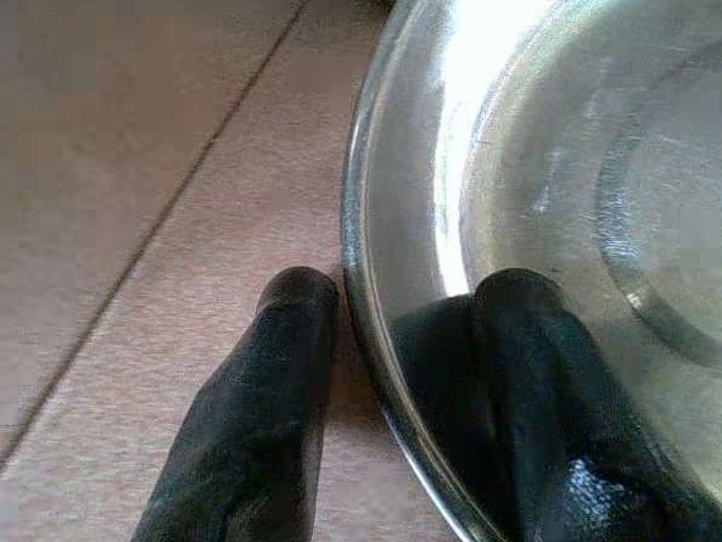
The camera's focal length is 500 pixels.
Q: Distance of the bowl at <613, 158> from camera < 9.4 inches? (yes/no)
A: Yes.
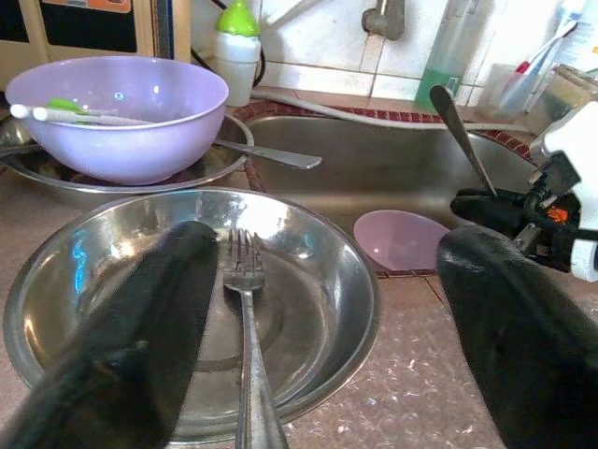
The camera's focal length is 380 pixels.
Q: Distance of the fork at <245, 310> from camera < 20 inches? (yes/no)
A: Yes.
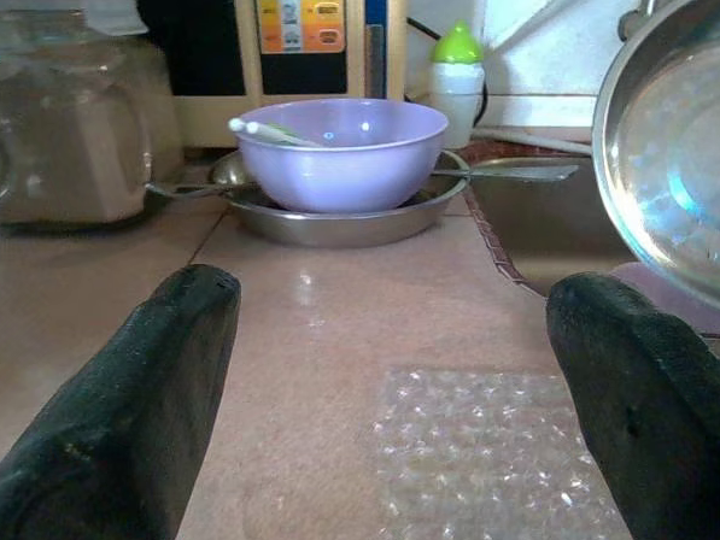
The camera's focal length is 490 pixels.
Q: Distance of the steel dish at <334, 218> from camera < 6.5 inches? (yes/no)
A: No.
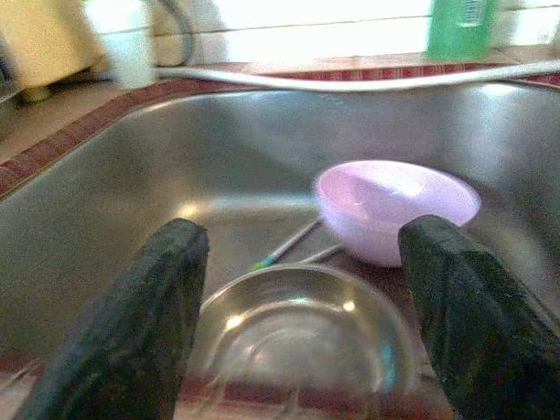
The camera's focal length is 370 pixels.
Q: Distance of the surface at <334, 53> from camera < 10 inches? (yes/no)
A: No.
